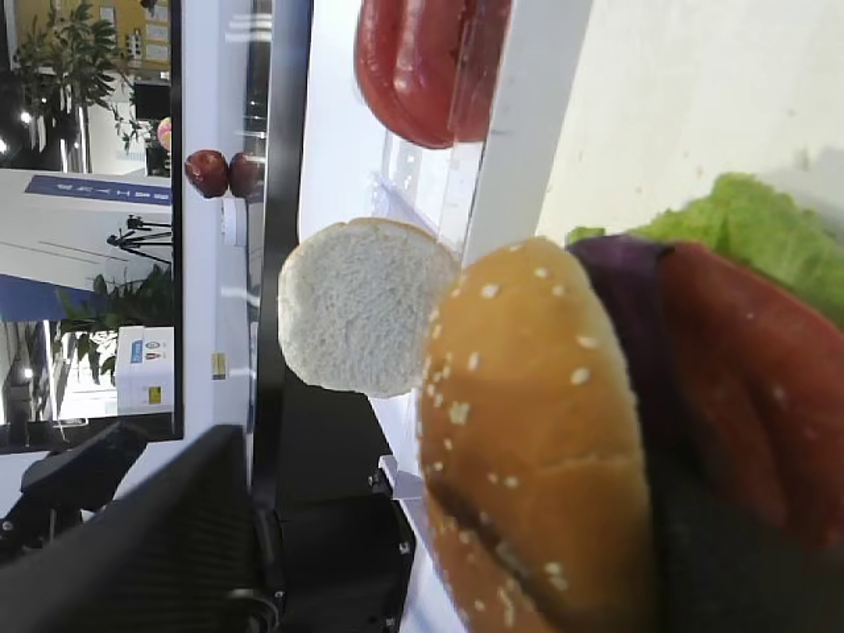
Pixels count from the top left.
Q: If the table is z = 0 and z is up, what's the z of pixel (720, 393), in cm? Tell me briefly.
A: It's 3.8 cm up.
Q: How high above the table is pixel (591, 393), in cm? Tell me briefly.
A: It's 7.3 cm up.
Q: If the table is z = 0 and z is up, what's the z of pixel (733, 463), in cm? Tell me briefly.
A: It's 3.8 cm up.
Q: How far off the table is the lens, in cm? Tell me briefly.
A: It's 12.9 cm up.
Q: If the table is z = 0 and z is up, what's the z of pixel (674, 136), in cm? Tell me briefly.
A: It's 0.0 cm up.
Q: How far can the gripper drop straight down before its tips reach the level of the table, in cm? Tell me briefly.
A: I'd estimate 8.6 cm.
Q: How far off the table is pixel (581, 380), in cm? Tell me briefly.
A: Its height is 7.4 cm.
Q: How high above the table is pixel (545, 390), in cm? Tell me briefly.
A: Its height is 7.9 cm.
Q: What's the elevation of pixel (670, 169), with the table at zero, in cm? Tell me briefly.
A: It's 0.0 cm up.
